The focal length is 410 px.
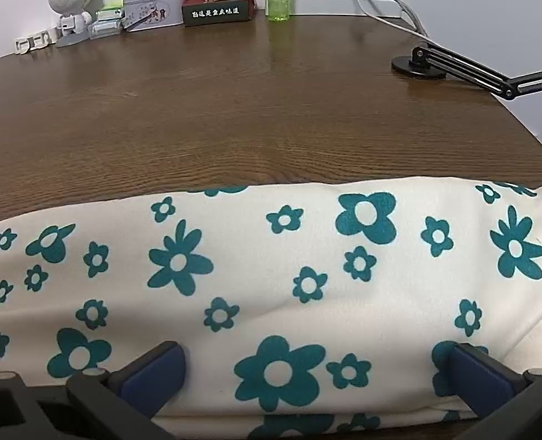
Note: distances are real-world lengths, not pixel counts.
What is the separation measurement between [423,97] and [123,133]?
266mm

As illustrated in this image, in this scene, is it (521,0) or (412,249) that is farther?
(521,0)

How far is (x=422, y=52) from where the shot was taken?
39.0cm

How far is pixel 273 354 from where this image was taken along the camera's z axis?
5.72 inches

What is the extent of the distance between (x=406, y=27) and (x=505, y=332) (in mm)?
556

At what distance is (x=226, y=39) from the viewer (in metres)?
0.52

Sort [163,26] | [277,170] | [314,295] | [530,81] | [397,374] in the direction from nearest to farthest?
[397,374], [314,295], [277,170], [530,81], [163,26]

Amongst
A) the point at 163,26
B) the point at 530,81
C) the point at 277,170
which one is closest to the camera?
the point at 277,170

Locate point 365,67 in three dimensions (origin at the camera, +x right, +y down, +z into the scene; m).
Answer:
(0.098, -0.165, 0.419)

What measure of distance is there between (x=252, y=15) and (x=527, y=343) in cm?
61.8

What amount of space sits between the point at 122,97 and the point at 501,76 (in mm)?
397

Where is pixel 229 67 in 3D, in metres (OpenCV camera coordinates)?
(-0.048, -0.166, 0.432)

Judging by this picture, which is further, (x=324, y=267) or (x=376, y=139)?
(x=376, y=139)

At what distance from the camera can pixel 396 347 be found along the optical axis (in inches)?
5.62

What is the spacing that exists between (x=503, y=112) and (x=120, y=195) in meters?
0.34

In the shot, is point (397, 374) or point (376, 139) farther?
point (376, 139)

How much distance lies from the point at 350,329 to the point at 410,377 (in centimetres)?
2.9

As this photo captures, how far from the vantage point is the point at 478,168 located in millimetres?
268

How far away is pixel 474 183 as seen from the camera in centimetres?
17.8

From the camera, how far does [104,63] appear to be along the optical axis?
0.49 m

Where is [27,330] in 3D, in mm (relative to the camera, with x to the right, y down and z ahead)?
(-105, 44, 152)

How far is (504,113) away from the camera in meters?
0.34

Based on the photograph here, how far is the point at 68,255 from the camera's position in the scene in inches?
6.99
